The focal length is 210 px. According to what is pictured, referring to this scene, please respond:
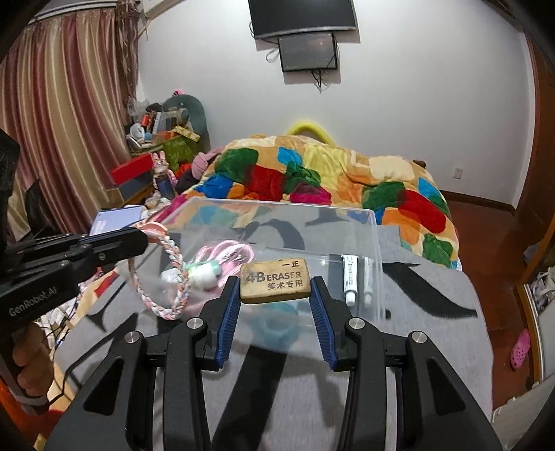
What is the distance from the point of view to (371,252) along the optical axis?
7.54 inches

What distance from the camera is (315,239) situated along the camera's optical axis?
0.907 feet

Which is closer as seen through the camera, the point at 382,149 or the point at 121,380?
the point at 121,380

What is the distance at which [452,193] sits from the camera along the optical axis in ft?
4.43

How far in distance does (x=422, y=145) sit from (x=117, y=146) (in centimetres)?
250.0

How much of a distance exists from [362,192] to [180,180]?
2.833 feet

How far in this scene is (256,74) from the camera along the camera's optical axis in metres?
1.33

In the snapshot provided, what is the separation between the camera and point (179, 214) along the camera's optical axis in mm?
278

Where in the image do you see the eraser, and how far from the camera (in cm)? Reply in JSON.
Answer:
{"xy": [275, 280], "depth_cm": 12.0}

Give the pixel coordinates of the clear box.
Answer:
[376,243]

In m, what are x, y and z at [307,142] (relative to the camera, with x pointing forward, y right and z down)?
(0.821, 0.144, -0.362)

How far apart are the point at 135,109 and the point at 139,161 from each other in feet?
3.44

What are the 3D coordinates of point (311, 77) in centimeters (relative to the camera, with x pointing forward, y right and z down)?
(124.4, 28.3, -110.4)

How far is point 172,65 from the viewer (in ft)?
4.47

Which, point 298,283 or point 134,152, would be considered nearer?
point 298,283

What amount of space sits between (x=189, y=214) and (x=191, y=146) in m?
1.58

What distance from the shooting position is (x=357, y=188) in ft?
2.27

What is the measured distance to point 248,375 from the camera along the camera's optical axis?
0.526ft

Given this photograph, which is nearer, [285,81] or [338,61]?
[338,61]
